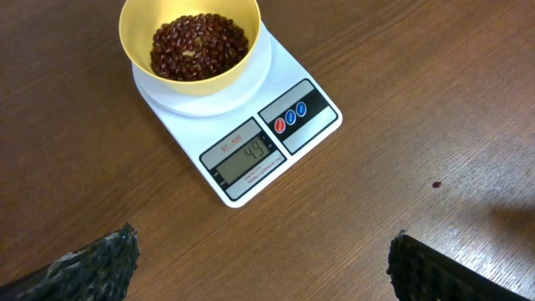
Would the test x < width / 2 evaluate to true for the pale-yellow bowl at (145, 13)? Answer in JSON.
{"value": "yes"}
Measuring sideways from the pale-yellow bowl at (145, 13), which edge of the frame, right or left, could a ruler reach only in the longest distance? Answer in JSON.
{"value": "right"}
